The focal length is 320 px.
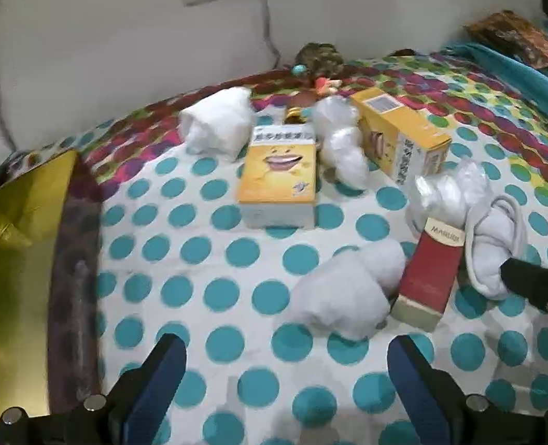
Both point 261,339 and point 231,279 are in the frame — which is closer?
point 261,339

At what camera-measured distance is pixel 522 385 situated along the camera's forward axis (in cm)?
13.2

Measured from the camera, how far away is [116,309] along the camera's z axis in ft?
0.672

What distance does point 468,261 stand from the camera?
0.535ft

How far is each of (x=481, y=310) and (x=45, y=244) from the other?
36.7cm

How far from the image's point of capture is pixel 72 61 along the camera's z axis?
0.303 metres

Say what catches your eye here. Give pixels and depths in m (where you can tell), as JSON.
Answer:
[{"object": "red box", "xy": [427, 278], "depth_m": 0.161}, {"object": "gold-lined open box", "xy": [6, 285]}]

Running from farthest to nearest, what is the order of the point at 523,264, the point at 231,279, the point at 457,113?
the point at 457,113 > the point at 231,279 > the point at 523,264

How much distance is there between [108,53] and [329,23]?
281 mm

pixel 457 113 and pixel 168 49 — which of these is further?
pixel 168 49

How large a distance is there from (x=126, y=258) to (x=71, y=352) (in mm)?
94

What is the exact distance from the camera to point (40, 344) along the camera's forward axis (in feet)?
0.614

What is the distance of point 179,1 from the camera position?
29.3cm

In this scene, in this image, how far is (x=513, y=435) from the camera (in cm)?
5.0

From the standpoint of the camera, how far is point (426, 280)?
16.0cm

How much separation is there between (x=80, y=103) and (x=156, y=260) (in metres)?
0.284

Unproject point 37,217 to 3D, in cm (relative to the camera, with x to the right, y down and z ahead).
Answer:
(-25.4, -1.1, 27.3)

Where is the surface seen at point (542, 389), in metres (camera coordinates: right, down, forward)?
(0.171, 0.102, 0.126)
